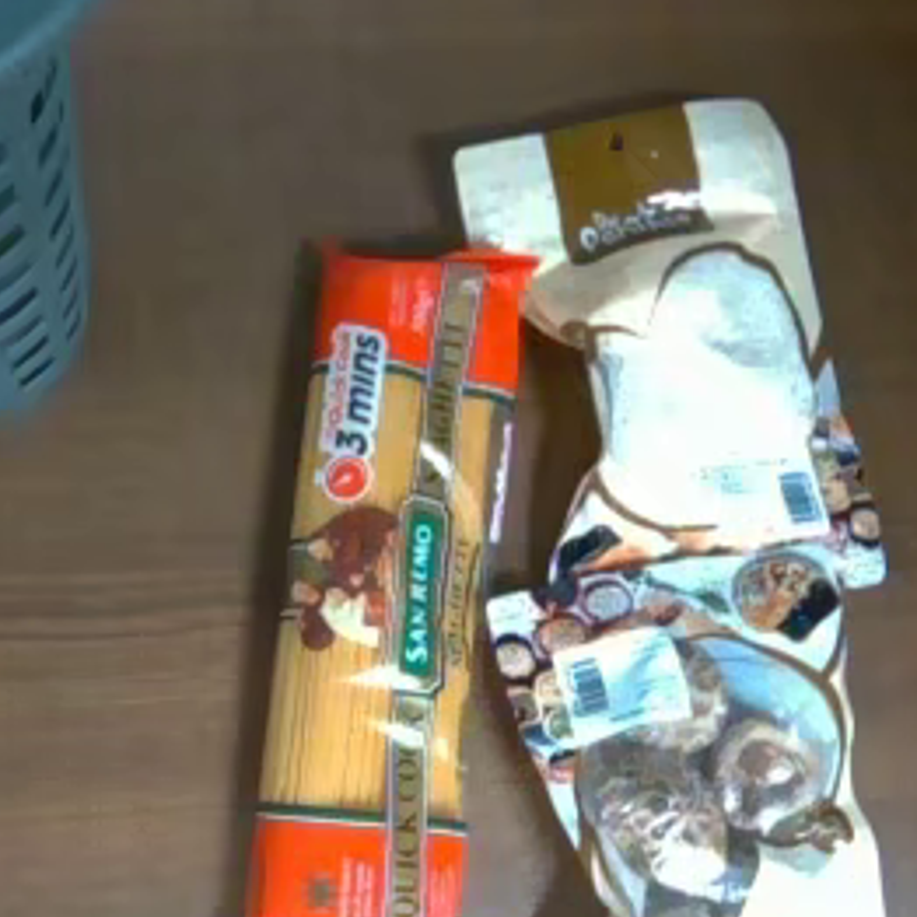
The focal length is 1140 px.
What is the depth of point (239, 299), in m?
0.503
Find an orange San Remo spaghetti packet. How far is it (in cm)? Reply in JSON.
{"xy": [418, 337], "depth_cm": 46.8}
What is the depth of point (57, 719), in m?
0.460
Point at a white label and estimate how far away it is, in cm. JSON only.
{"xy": [621, 673], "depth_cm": 46.5}
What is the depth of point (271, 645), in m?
0.476
